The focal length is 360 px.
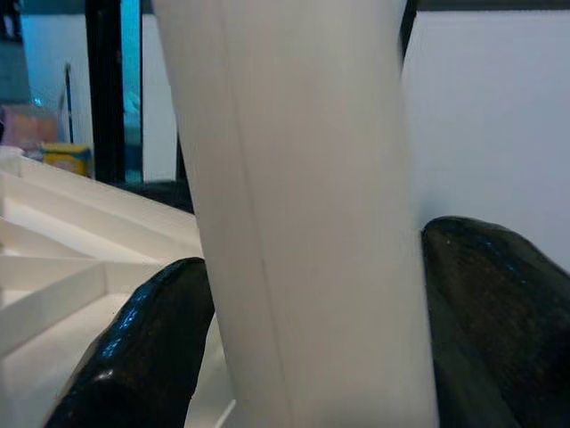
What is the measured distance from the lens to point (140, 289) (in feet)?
0.25

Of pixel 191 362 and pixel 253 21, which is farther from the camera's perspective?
pixel 191 362

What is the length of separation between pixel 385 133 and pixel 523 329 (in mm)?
40

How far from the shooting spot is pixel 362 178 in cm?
5.9

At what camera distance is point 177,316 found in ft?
0.24

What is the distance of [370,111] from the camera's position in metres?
0.06

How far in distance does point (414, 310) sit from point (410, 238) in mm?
13

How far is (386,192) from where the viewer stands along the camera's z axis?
61 mm

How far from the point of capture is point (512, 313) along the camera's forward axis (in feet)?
0.20

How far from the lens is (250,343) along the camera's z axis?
67 mm

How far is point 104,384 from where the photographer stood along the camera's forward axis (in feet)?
0.18

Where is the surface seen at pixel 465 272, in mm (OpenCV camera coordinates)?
(36, 12, 71)

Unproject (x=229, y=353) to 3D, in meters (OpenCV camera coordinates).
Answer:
(-0.012, 0.029, 0.073)

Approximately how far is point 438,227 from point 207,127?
0.06 meters

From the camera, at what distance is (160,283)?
7.6 centimetres

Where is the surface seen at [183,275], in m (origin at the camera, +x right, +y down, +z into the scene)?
(-0.023, 0.015, 0.080)

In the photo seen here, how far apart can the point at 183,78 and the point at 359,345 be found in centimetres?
5.4
